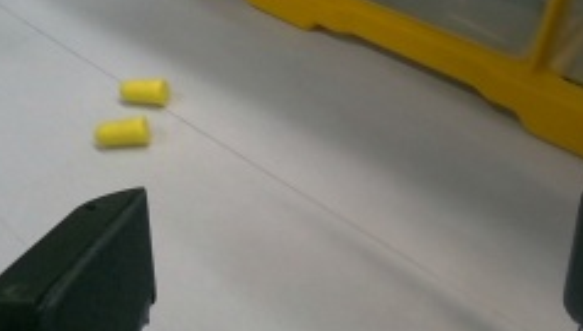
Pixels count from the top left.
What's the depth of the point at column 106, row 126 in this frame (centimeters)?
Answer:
About 25.0cm
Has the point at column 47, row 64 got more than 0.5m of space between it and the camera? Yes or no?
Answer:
No
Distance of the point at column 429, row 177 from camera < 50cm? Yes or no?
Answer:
Yes
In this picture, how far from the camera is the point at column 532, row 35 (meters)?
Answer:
About 0.239m
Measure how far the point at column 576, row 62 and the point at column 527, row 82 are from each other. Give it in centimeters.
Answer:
About 2.2cm
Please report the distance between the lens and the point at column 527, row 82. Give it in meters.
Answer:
About 0.239m
